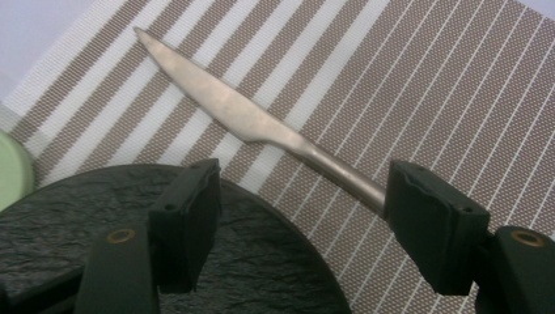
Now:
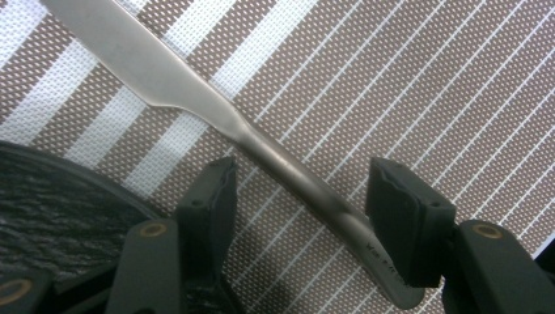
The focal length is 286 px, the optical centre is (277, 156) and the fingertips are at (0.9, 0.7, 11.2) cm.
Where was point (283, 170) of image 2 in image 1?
[339, 175]
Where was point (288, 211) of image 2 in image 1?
[348, 206]
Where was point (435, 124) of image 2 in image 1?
[455, 150]
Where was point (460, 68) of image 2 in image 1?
[462, 112]
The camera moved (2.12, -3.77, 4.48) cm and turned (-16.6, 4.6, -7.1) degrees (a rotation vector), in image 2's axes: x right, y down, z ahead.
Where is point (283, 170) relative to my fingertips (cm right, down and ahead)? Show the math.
Match in image 1: (339, 175)
Lens distortion: small
Without the rotation = (339, 175) rotated by (16.6, -4.6, 7.1) degrees = (319, 98)
Shift in y = 98 - 170 = -72 px
Pixels from centre = 98 - 156 = -58 px
Depth = (focal length * move down - pixels from centre * move ahead) / shift = (286 * (-3.77) - (-58) * 4.48) / (-72) = (-1078.22 - (-259.84)) / (-72) = -818.38 / (-72) = 11.4 cm
Right of the camera = (x - centre x) * depth / focal length = (283 - 277) * 11.4 / 286 = 0.2 cm
Down from the camera = (y - centre y) * depth / focal length = (170 - 156) * 11.4 / 286 = 0.6 cm
Offset = (right, down, depth) - fingertips = (0.2, 0.6, 11.4) - (0.9, 0.7, 11.2) = (-0.7, -0.1, 0.2) cm
Between the fingers? yes
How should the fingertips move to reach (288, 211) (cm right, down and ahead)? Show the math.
Match in image 1: (348, 206)
Lens distortion: small
Without the rotation = (348, 206) rotated by (16.6, -4.6, 7.1) degrees = (322, 129)
Shift in y = 129 - 211 = -82 px
Pixels from centre = 129 - 156 = -27 px
Depth = (focal length * move down - pixels from centre * move ahead) / shift = (286 * (-3.77) - (-27) * 4.48) / (-82) = (-1078.22 - (-120.96)) / (-82) = -957.26 / (-82) = 11.7 cm
Right of the camera = (x - centre x) * depth / focal length = (288 - 277) * 11.7 / 286 = 0.4 cm
Down from the camera = (y - centre y) * depth / focal length = (211 - 156) * 11.7 / 286 = 2.2 cm
Offset = (right, down, depth) - fingertips = (0.4, 2.2, 11.7) - (0.9, 0.7, 11.2) = (-0.5, 1.5, 0.5) cm
Between the fingers? maybe
